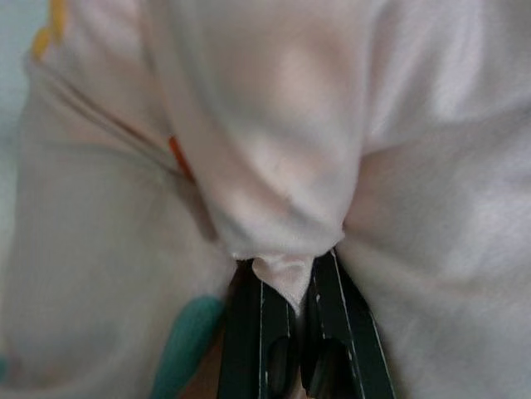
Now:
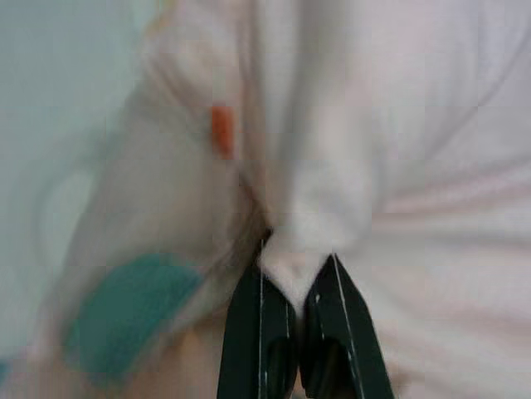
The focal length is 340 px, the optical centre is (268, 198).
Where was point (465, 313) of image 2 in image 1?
out of view
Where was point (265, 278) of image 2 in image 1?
moved
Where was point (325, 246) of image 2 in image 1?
moved
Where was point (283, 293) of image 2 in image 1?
moved
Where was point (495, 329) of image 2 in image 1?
out of view
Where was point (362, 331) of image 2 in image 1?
on the gripper
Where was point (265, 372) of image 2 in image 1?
on the gripper
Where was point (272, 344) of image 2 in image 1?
on the gripper
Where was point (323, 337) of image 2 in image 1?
on the gripper
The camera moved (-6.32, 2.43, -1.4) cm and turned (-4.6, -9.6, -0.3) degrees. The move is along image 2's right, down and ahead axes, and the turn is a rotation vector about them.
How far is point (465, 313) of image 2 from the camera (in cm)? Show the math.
In image 1: out of view, so can't triangulate
Depth by eye ≈ 11.2 cm
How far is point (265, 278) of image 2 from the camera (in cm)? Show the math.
In image 1: it moved, so can't triangulate
Depth by eye ≈ 7.6 cm
